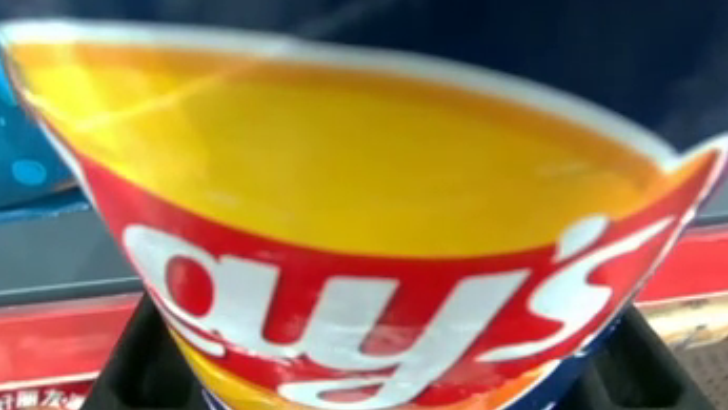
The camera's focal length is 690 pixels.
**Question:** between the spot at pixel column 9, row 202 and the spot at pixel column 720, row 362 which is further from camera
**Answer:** the spot at pixel column 720, row 362

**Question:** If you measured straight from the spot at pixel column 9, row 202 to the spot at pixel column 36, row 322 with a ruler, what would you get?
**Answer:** 5.5cm

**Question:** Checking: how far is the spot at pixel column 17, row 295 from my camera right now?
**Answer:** 28.7cm

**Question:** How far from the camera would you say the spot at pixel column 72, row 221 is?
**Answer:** 30.8cm

